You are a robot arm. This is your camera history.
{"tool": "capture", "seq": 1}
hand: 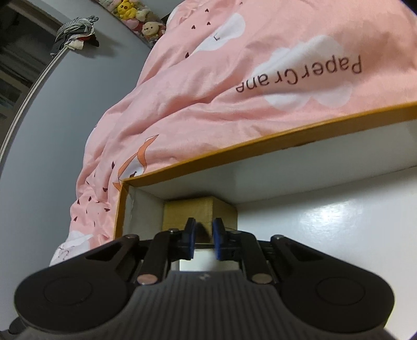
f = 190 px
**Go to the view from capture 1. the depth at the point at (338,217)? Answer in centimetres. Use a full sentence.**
The range from the camera to the point at (338,217) is 15.3 cm.

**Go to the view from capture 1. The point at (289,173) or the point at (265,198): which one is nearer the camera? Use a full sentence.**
Measured from the camera, the closer of the point at (289,173) and the point at (265,198) is the point at (289,173).

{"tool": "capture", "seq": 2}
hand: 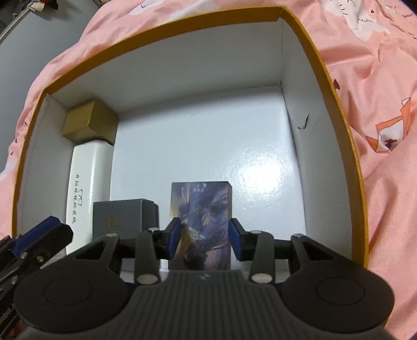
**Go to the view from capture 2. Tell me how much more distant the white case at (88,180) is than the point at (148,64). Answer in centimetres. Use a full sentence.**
The additional distance from the camera to the white case at (88,180), beyond the point at (148,64), is 4.3 cm.

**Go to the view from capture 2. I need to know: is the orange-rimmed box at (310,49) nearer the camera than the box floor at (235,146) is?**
yes

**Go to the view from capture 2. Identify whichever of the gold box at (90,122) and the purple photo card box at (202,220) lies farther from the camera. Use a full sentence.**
Looking at the gold box at (90,122) and the purple photo card box at (202,220), the one further back is the gold box.

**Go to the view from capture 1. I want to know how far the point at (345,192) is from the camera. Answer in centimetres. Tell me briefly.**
The camera depth at the point at (345,192) is 15.5 cm.

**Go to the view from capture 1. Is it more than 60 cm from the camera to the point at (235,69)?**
no

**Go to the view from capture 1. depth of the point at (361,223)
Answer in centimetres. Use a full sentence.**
The point at (361,223) has a depth from the camera of 13.8 cm.

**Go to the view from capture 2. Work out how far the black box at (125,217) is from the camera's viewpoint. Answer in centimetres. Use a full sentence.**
In camera coordinates, the black box at (125,217) has a depth of 18.3 cm.

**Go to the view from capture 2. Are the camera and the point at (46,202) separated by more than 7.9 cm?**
yes

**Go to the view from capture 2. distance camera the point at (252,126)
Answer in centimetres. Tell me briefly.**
The point at (252,126) is at a depth of 20.6 cm.

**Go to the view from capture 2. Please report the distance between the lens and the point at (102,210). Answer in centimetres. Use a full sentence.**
The camera sees the point at (102,210) at a depth of 19.3 cm.

